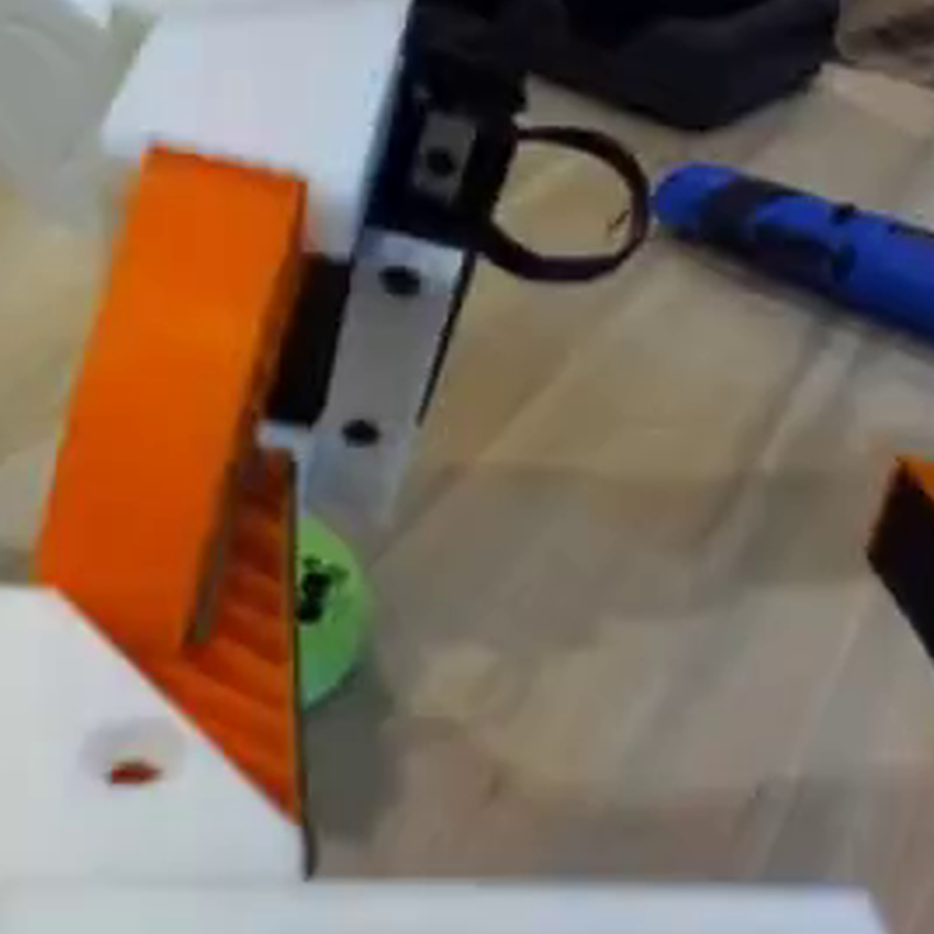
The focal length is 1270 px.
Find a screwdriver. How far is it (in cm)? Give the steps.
Position in the image: (925, 281)
Opposite edges: (884, 319), (920, 228)
Apparent span = √((920 − 884)² + (319 − 228)²) = 98 px
True span ≈ 4.3 cm
Distance = focal length × true span / apparent span = 1270 × 4.3 / 98 = 55.7 cm
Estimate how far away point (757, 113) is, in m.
0.81
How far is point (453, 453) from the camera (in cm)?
48.7
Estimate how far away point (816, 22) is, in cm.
82.3
